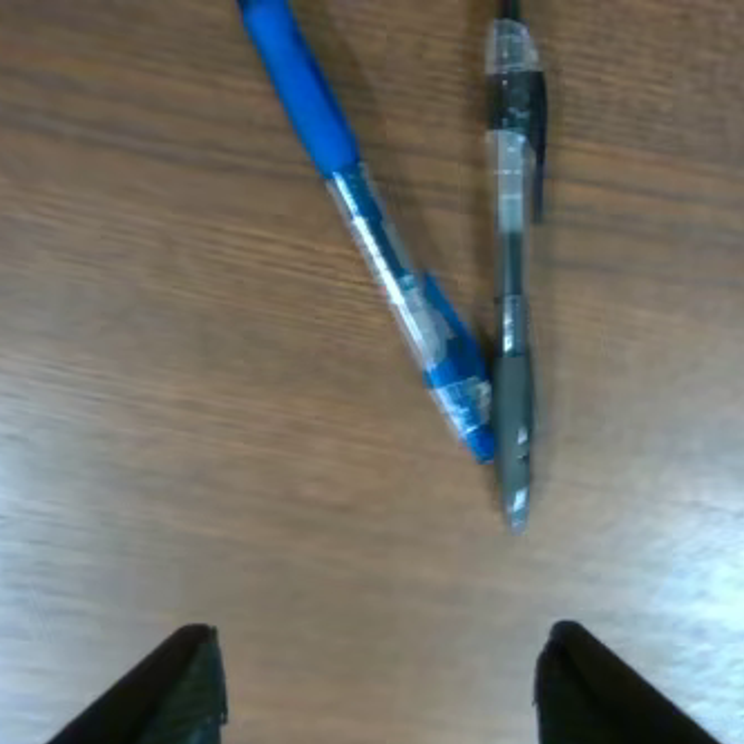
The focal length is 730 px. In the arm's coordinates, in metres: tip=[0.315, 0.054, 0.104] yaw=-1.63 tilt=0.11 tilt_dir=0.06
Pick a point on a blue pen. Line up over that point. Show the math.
Blue pen: pixel (443, 345)
Where the gripper would land: (391, 385)
Gap right in the image: about 0.014 m
Gap up in the image: about 0.013 m
Image right, in the arm's axes = (cos(yaw), sin(yaw)) = (cos(-1.63), sin(-1.63)) = (-0.059, -0.998)
Image up, in the arm's axes = (-sin(yaw), cos(yaw)) = (0.998, -0.059)
Move = gap right * image right + gap up * image up = 0.014 * (-0.059, -0.998) + 0.013 * (0.998, -0.059) = (0.012, -0.015) m
Goal = tip + move = (0.315, 0.054) + (0.012, -0.015) = (0.327, 0.039) m
Distance to move = sqrt(0.012^2 + (-0.015)^2) = 0.019 m
Lined up already (within 0.02 m)? 0.019 < 0.02, so yes
